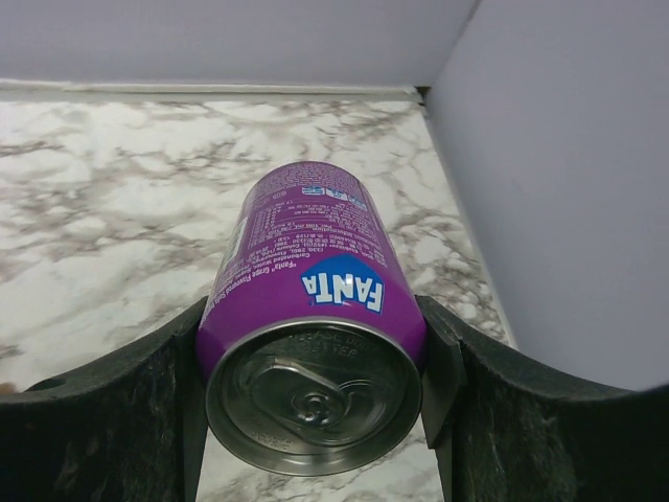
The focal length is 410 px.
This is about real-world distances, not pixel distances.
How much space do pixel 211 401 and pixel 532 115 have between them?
54.8 cm

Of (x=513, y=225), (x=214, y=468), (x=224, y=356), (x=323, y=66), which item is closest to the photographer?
(x=224, y=356)

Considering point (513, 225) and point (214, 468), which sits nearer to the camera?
point (214, 468)

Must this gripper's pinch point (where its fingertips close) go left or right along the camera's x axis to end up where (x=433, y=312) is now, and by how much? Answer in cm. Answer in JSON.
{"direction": "right", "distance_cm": 3.6}

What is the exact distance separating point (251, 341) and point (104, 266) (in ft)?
1.42

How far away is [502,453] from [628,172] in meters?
0.45

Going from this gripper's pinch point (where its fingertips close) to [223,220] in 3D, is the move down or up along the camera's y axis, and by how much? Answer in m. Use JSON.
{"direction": "up", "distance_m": 0.059}

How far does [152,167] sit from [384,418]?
0.51 meters

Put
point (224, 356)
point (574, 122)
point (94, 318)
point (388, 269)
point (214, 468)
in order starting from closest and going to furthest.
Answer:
point (224, 356) → point (388, 269) → point (214, 468) → point (94, 318) → point (574, 122)

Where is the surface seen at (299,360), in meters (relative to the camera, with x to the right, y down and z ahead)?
(-0.009, 0.027, 0.104)

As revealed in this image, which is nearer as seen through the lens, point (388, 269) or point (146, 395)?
point (146, 395)

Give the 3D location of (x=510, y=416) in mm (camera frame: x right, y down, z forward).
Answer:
(30, 28, 71)

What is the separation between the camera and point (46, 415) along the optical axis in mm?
56

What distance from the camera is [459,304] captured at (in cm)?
54.6

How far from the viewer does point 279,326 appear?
97 millimetres

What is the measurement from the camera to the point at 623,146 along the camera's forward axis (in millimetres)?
417

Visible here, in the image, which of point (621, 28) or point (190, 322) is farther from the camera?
point (621, 28)

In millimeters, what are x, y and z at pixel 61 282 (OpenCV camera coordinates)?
(-297, 32, 439)

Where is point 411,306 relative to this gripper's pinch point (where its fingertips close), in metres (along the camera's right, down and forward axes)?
(0.028, -0.003, -0.033)

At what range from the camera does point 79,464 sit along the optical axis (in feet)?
0.21

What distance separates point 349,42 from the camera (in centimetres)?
60.2

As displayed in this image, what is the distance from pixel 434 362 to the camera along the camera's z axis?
11.9 cm

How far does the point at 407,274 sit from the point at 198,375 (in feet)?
1.47

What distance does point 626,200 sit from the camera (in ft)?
1.38

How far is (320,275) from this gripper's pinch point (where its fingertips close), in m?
0.04

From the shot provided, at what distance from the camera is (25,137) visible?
0.50 metres

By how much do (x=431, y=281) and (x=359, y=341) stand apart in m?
0.47
